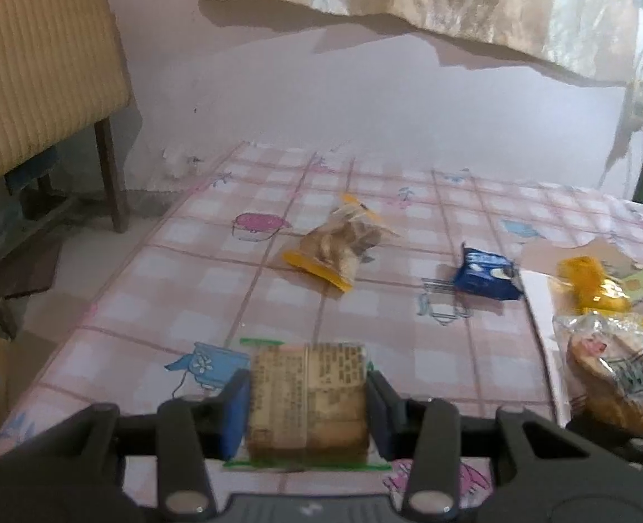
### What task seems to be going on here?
Picking up a packaged snack

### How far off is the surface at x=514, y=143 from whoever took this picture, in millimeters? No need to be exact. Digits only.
1076

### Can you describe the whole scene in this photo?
A black gripper reaches over a surface covered with a pink and white checked cloth, with a clear packet of something brown between its jaws. Other small packages are spread around the cloth, some of them on the right side. Behind it is a pale wall with a shiny hanging fabric at the top, and a piece of furniture with a dark leg stands at the left.

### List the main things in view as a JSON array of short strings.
["black gripper", "clear packet with green edges", "clear packet with yellow ends", "blue packet", "yellow packet", "clear bag with brown contents", "pink and white checked cloth", "pale wall", "hanging fabric", "furniture with a dark leg"]

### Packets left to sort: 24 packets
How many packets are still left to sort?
There are 24 packets left to sort.

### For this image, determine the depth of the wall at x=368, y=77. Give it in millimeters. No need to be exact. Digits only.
1028

